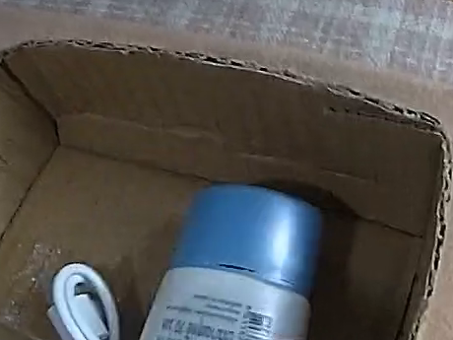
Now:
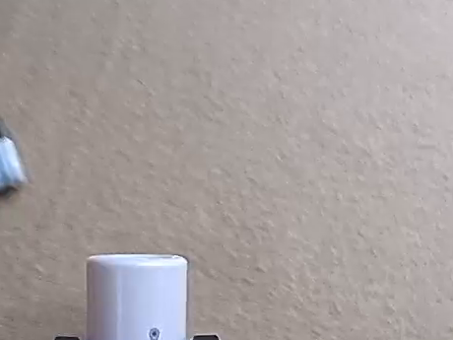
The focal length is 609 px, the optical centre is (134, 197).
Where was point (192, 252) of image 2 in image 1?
out of view
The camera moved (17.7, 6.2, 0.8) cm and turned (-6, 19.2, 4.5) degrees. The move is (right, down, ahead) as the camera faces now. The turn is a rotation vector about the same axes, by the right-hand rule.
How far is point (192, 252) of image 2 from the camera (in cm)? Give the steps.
Match in image 1: out of view, so can't triangulate
Depth by eye ≈ 15.4 cm
